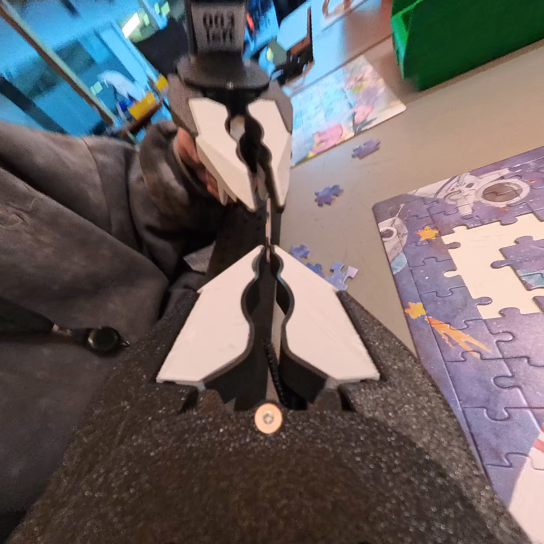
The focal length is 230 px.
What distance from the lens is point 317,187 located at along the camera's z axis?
342 mm

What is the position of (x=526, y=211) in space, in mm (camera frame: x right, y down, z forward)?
(206, -49, 187)

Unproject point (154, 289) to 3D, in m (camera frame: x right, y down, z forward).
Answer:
(-0.168, 0.025, 0.332)

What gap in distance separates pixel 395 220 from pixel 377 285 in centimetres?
7.9

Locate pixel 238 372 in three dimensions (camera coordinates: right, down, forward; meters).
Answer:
(-0.010, 0.031, 0.070)

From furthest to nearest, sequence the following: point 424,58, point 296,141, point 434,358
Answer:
point 296,141 → point 424,58 → point 434,358

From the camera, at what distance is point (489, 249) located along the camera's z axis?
0.614ft

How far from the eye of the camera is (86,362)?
0.242 meters

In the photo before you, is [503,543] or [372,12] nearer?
[503,543]

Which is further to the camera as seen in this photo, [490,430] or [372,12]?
[372,12]

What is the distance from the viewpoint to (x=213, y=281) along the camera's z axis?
101 millimetres

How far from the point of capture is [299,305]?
8.9 centimetres

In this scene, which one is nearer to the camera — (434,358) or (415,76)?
(434,358)

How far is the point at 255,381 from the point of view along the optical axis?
0.212 metres

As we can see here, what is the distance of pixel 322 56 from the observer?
642 millimetres

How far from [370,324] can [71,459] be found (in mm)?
85

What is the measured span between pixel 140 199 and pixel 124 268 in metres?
0.106

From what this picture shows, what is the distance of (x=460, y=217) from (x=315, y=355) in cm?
22.5

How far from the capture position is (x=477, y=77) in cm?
29.8

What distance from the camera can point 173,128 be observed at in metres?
0.291

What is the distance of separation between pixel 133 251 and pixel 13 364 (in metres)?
0.164

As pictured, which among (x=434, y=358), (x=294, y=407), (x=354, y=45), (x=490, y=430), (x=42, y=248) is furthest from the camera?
(x=354, y=45)

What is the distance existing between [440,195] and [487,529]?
0.873 feet
